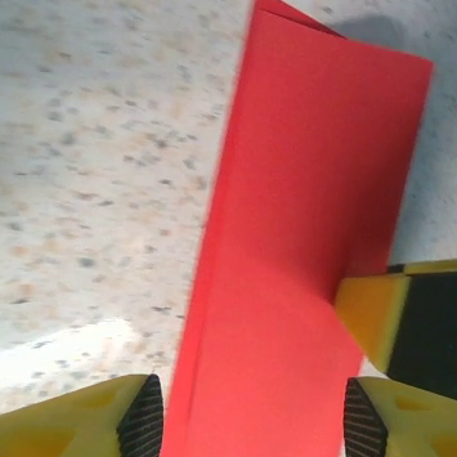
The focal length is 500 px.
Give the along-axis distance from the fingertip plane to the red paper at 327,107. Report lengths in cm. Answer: about 12.1 centimetres
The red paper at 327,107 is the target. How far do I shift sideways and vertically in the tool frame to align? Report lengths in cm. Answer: 2.7 centimetres to the right, 2.3 centimetres up
